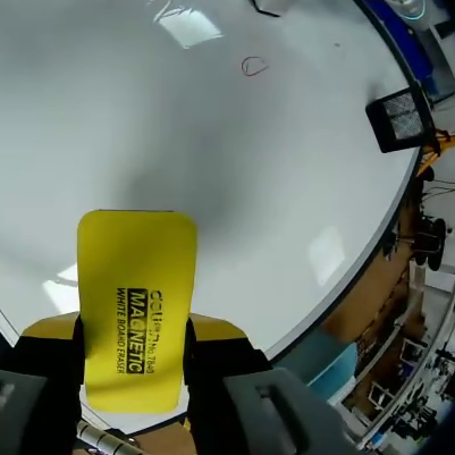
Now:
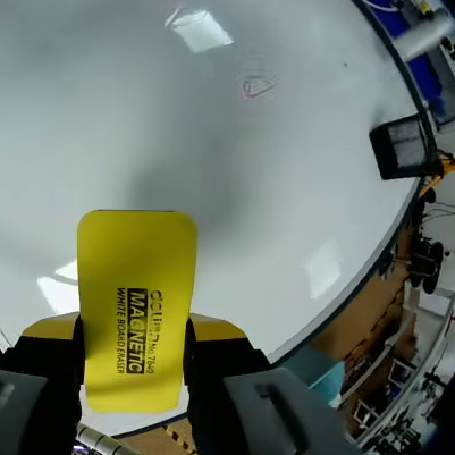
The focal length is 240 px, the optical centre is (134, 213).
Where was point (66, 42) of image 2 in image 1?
[58, 43]
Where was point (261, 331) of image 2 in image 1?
[267, 323]
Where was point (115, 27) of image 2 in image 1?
[105, 26]
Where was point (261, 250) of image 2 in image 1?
[263, 235]
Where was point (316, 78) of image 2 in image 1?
[307, 64]
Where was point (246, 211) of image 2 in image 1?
[245, 198]
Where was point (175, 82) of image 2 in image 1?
[167, 75]
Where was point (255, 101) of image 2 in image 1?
[248, 89]
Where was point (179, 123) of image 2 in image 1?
[174, 114]
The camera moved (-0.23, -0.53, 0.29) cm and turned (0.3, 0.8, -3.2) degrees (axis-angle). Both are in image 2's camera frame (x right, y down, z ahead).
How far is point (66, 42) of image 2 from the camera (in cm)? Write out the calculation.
Same point in image 1: (58, 43)
Lens distortion: too large to triangulate
Estimated depth ≈ 18.8 cm
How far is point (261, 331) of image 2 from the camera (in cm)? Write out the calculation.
Same point in image 1: (267, 323)
Lens distortion: too large to triangulate
Estimated depth ≈ 19.6 cm
